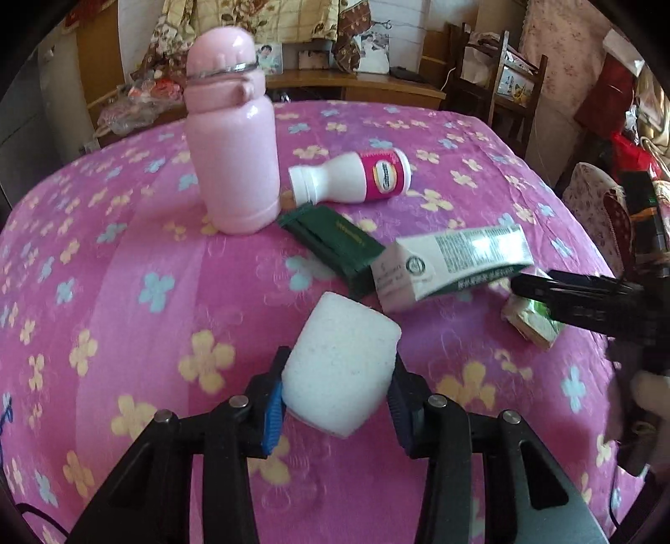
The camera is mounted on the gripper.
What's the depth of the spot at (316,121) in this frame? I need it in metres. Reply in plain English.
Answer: The distance from the camera to the spot at (316,121) is 0.374 m.
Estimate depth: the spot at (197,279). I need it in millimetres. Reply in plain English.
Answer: Looking through the camera, the spot at (197,279) is about 179 mm away.
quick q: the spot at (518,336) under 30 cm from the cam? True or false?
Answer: true
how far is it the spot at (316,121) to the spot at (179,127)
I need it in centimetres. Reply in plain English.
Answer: From the spot at (316,121) to the spot at (179,127) it is 30.0 cm.
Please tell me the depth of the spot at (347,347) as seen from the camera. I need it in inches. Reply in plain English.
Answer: Relative to the camera, the spot at (347,347) sits at a depth of 4.0 in.
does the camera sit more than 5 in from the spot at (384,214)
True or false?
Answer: true
